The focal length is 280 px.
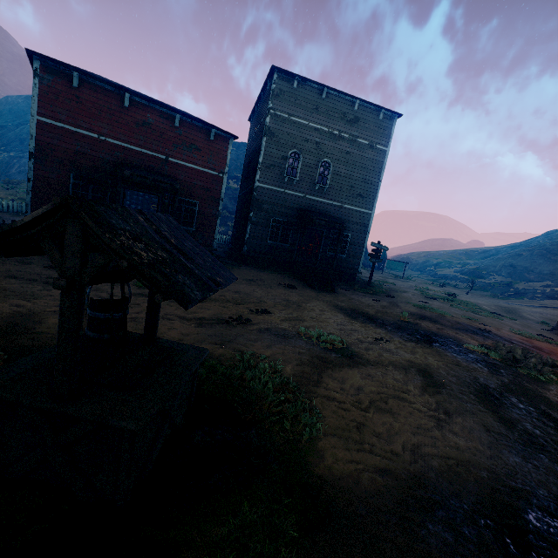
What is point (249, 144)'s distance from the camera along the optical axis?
70.3 ft

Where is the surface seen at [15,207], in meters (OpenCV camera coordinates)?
(-19.16, -5.22, 20.27)

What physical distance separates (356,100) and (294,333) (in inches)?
629

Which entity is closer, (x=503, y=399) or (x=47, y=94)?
(x=503, y=399)

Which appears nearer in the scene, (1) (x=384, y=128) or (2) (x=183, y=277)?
(2) (x=183, y=277)

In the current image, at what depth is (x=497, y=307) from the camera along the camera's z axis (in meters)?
24.2

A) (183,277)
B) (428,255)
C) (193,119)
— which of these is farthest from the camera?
(428,255)

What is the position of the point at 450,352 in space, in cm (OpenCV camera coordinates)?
(493, 212, 803)

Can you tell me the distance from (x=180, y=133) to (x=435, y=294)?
76.7ft

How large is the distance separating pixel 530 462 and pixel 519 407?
2.02 meters

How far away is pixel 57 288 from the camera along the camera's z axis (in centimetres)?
195

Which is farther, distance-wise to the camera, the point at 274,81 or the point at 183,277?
the point at 274,81

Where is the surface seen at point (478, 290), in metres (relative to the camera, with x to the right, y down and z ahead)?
(28.45, 1.68, 39.84)

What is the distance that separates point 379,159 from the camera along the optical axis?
17.8 m

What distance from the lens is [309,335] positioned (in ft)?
22.8

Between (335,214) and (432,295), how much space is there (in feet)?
38.7

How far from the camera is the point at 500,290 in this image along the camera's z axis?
1501 inches

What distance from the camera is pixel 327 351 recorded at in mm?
6262

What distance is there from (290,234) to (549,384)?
42.7 ft

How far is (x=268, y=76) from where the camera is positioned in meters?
15.9

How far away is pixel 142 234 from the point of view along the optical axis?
2.33 meters

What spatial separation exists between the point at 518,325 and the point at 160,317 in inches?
778

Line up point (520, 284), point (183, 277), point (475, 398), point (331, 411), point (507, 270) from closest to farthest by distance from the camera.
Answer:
point (183, 277) < point (331, 411) < point (475, 398) < point (520, 284) < point (507, 270)
